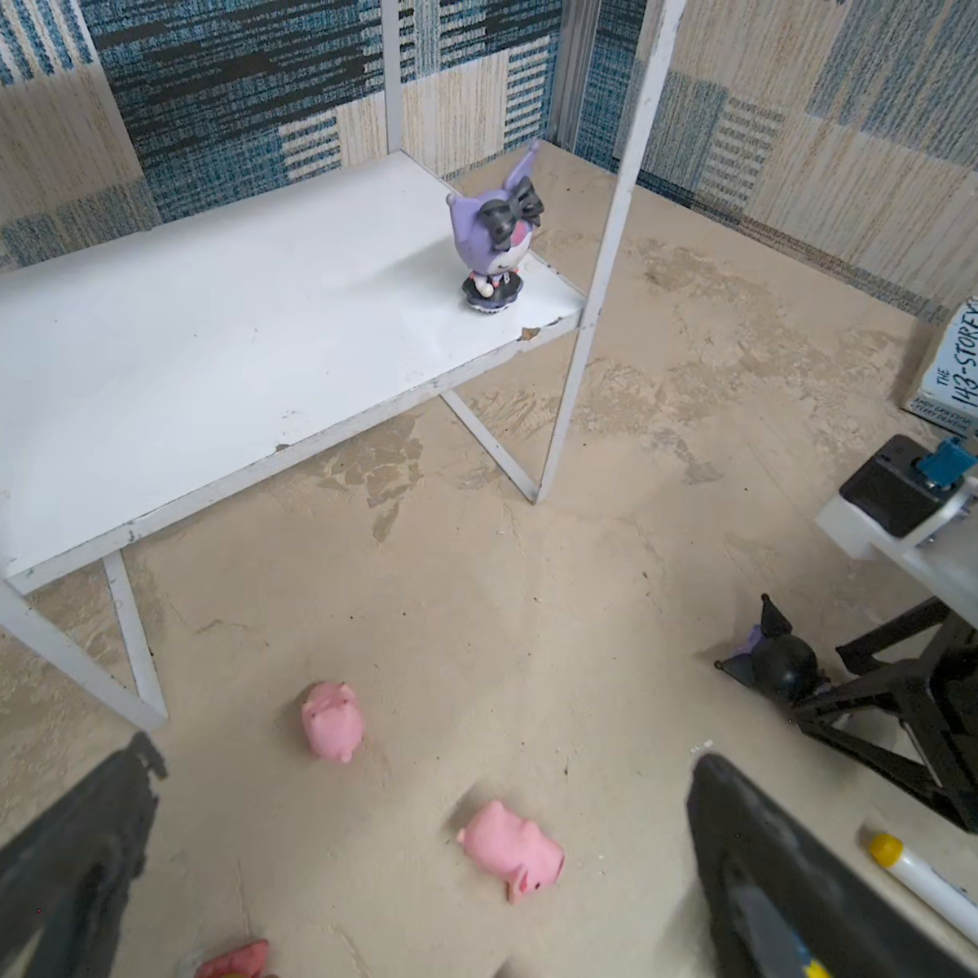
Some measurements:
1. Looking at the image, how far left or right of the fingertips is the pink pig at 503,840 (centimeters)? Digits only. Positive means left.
-4.2
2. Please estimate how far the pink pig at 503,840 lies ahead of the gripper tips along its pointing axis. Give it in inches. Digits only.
3.9
